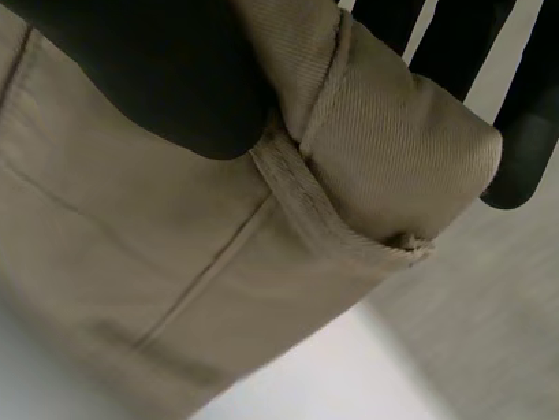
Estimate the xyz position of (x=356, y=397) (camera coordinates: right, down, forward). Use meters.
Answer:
(0.080, 0.192, 0.556)

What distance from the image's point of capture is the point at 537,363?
0.597m

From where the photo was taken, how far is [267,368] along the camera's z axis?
0.493m

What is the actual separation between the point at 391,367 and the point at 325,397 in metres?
0.165

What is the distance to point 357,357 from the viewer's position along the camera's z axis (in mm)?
615

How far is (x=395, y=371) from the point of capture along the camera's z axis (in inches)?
25.92

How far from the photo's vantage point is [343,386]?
0.556m

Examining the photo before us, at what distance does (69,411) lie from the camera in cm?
34.0

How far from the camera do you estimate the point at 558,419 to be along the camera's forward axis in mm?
589

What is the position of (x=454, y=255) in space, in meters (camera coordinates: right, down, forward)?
(0.212, 0.055, 0.638)

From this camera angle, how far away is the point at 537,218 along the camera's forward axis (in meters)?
0.587

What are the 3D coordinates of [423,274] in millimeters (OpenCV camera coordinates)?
(179, 80, 659)

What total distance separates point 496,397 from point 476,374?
0.034m

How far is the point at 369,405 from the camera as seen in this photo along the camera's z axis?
1.851ft

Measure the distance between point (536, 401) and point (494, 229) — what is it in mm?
204
